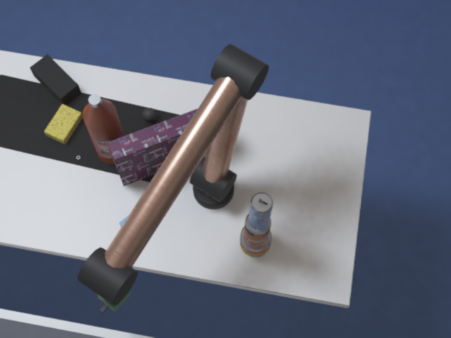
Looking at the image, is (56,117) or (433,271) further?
(433,271)

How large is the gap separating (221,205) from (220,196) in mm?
76

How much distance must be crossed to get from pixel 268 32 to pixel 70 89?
1409 mm

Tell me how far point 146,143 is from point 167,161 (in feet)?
1.049

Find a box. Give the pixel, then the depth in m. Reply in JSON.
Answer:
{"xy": [56, 80], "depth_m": 1.995}

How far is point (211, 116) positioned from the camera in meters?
1.456

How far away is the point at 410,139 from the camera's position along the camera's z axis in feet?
9.697

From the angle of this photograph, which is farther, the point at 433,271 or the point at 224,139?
the point at 433,271

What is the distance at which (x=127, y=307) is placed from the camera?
2665mm

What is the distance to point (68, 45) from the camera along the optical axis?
3.124 meters

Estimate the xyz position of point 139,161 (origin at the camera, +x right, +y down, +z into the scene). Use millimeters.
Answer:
(-232, -20, 1823)

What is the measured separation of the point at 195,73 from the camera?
3073 mm

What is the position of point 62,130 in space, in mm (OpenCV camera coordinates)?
(-473, -111, 1954)

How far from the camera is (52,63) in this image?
201.8 centimetres

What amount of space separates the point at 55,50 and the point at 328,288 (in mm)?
1887

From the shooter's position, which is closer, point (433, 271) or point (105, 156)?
point (105, 156)

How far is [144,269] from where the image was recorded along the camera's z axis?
184.2 centimetres

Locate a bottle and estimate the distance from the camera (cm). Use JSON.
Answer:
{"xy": [102, 125], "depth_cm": 173.3}

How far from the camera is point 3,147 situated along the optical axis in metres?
1.970
